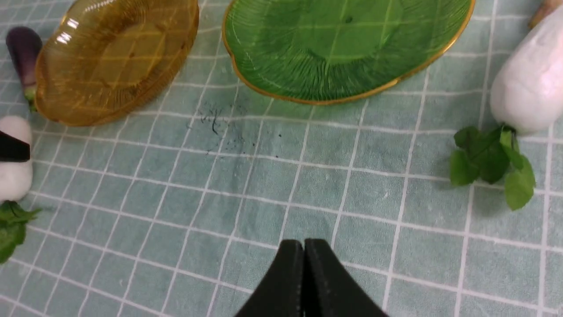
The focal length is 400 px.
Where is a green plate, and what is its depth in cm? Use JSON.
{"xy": [321, 52], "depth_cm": 40.7}
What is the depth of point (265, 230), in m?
0.34
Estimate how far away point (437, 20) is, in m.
0.36
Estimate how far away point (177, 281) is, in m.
0.36
